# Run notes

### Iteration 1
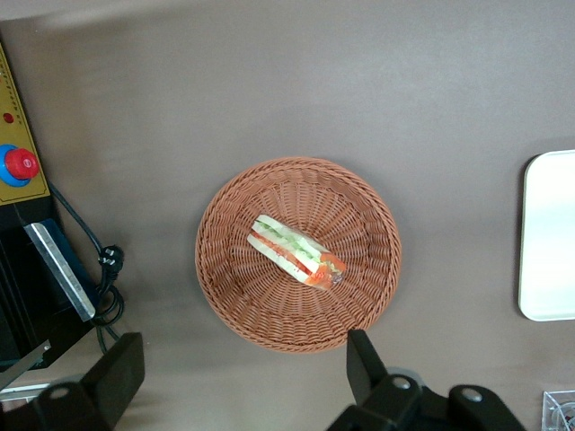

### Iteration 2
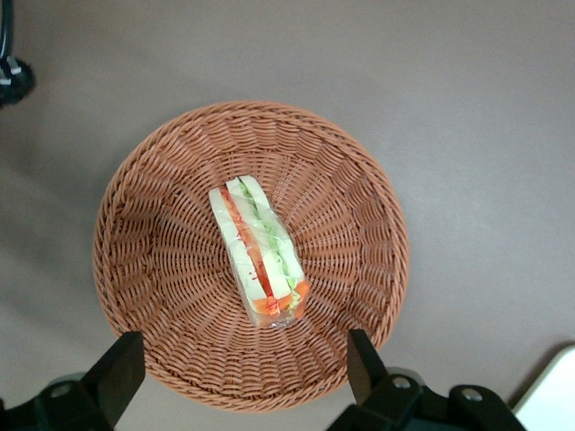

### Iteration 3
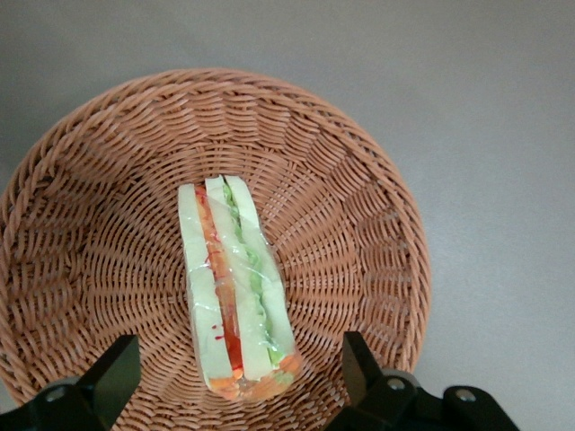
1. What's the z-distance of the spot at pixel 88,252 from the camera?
26.2cm.
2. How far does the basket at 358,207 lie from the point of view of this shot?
25.8cm.
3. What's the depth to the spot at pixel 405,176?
28.3cm.
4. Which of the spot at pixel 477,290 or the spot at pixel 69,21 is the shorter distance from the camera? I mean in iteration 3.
The spot at pixel 69,21.
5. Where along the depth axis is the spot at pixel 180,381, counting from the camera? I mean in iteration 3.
27.4cm.
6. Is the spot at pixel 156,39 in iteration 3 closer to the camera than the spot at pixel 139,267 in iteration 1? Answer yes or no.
Yes.
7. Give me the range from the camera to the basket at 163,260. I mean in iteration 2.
36.3cm.
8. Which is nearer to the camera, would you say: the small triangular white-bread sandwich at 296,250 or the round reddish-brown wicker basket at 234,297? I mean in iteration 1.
The small triangular white-bread sandwich.
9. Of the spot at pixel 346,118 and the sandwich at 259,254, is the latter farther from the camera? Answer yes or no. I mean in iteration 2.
No.
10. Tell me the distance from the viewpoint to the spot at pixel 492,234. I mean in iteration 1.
53.1cm.
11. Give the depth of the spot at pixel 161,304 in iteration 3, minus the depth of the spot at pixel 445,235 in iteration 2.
-10.5cm.
